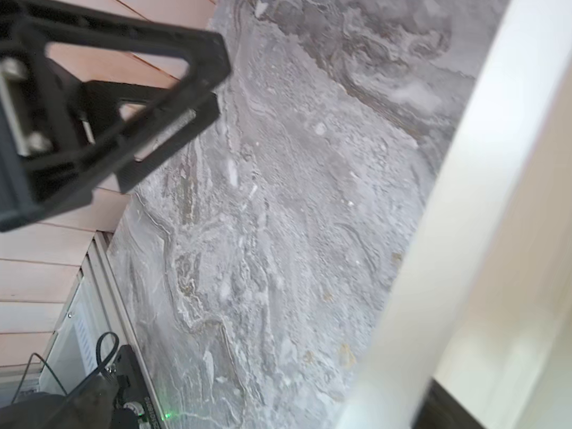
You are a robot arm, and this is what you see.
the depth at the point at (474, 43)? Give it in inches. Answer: 9.2 inches
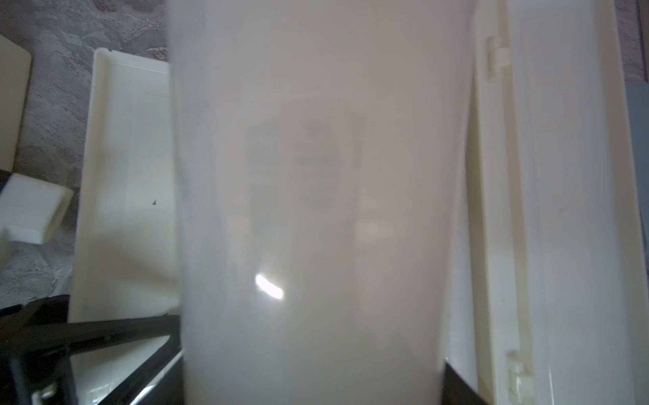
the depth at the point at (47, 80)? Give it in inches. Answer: 10.9 inches
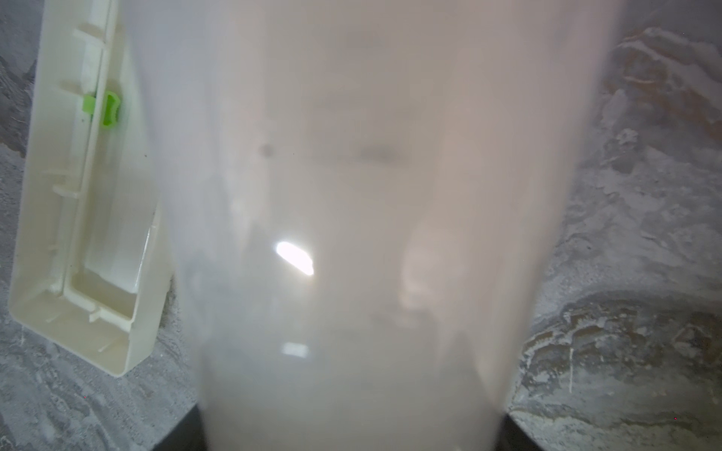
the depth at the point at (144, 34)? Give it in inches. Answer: 6.2 inches
